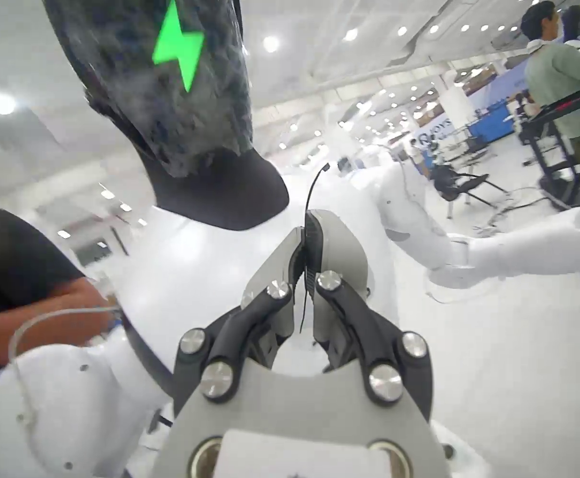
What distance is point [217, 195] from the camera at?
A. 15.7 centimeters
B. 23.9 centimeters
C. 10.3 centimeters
B. 23.9 centimeters
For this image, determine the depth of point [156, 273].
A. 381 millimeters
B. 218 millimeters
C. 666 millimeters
B. 218 millimeters
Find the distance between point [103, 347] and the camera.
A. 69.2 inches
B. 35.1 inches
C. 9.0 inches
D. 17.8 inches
C. 9.0 inches
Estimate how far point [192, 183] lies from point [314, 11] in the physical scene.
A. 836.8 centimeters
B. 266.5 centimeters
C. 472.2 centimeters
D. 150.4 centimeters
C. 472.2 centimeters
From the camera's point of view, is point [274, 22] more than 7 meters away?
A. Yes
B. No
B. No
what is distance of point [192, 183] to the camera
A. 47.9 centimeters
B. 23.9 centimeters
B. 23.9 centimeters
